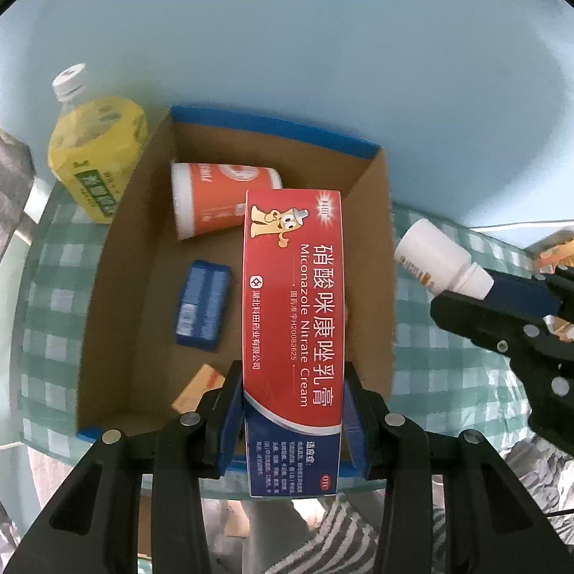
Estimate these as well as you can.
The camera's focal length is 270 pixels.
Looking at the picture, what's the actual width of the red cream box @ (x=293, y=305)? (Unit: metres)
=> The true width of the red cream box @ (x=293, y=305) is 0.041m.
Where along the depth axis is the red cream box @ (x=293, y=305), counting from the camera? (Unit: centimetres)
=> In camera coordinates, the red cream box @ (x=293, y=305) has a depth of 10.8cm.
